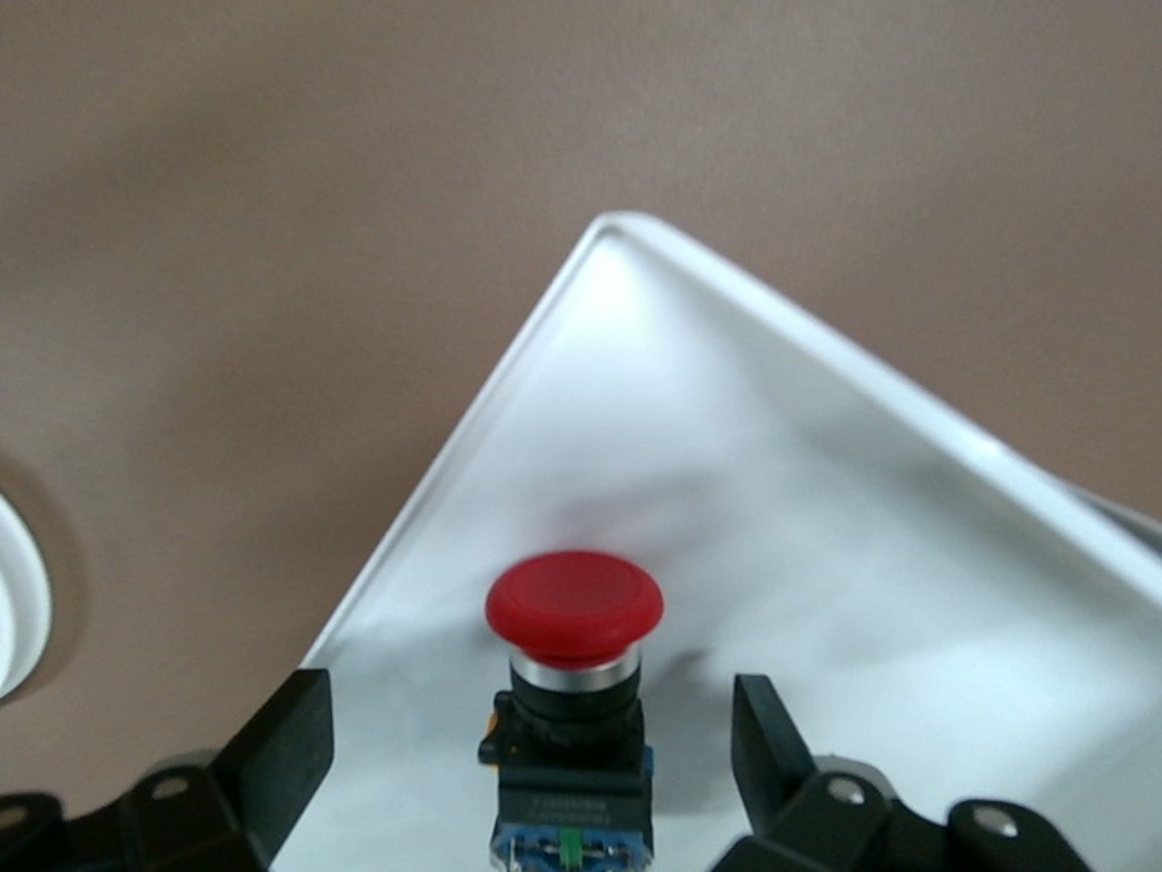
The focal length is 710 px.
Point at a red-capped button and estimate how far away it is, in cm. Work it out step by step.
Position in the image: (571, 607)
Endpoints: (485, 609), (661, 609)
Size in pixels = 661 - 485 = 176 px
Real size ≈ 3.9 cm
Distance from the camera = focal length × real size / size in pixels = 710 × 3.9 / 176 = 15.7 cm
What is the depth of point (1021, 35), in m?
0.269
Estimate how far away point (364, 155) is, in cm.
29.6
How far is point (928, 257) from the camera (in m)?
0.290
